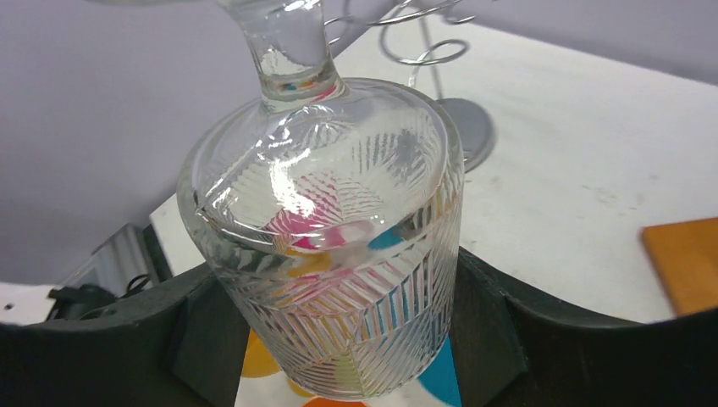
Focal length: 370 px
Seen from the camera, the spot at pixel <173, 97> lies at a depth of 66.6 centimeters.
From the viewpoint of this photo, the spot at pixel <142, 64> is 61.0 centimeters away.
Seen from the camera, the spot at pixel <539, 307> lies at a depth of 8.0 centimeters.
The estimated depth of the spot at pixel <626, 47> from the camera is 50.7 centimeters.
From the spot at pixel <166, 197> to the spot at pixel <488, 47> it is 68.4 centimeters.
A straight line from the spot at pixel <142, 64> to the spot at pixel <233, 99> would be 16.8 centimeters long.
